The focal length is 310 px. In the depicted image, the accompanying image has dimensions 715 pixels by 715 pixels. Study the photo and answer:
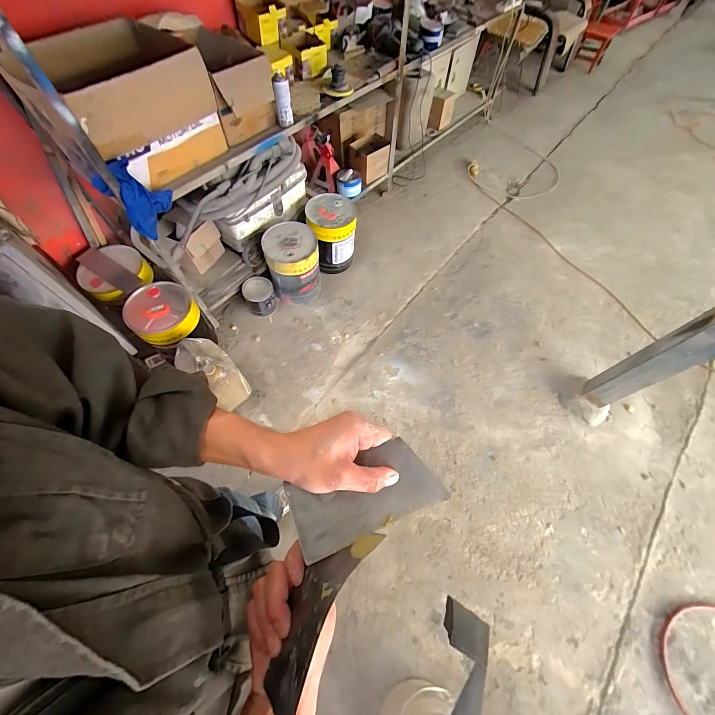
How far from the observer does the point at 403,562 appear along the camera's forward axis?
3.902 ft

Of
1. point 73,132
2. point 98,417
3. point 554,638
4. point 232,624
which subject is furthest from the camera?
point 554,638

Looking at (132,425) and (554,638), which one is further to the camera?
(554,638)

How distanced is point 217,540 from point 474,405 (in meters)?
1.332

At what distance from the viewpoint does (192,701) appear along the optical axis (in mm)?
206

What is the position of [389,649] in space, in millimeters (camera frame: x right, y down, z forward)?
(109, 991, 1058)

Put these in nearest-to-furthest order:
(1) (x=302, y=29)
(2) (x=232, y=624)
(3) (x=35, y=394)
(3) (x=35, y=394) < (2) (x=232, y=624) < (1) (x=302, y=29)

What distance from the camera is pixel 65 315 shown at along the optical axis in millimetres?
292

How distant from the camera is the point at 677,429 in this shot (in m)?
1.378

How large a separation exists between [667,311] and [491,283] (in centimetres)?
96.4

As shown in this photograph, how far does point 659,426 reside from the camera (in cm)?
138.8

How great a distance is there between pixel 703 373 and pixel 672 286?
22.96 inches

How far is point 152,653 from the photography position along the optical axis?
0.665 ft

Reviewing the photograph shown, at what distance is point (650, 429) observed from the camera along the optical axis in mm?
1389

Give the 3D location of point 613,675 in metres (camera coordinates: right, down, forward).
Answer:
(0.852, 1.058, 1.035)

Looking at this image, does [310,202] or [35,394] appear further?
[310,202]

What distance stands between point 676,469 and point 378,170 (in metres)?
2.181

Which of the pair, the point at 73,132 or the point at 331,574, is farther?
the point at 73,132

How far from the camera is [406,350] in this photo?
65.63 inches

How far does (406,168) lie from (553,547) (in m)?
2.384

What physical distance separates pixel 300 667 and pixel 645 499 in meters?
1.618

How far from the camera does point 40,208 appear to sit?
3.697 ft

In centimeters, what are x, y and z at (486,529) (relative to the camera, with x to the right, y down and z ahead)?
(51.7, 69.2, 124.9)
